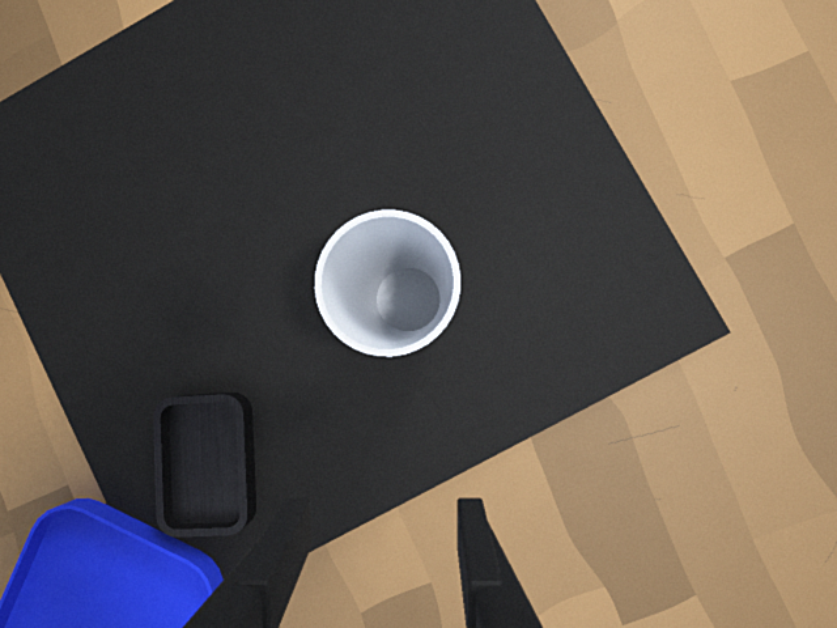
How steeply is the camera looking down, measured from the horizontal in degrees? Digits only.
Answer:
85
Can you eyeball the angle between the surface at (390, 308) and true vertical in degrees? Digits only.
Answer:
90
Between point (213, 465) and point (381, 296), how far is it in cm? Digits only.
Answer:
15.1
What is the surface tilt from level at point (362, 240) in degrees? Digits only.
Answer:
84
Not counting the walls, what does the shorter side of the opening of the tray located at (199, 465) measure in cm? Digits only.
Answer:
4.9
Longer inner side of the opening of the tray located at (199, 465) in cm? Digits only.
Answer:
7.6
